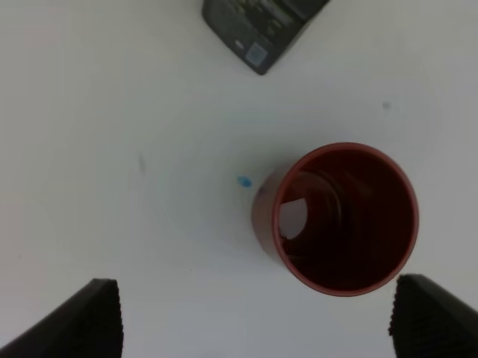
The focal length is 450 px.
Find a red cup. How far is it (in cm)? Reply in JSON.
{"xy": [354, 242], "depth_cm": 28.8}
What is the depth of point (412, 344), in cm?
11.1
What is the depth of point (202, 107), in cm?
30.6
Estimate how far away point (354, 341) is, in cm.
32.2
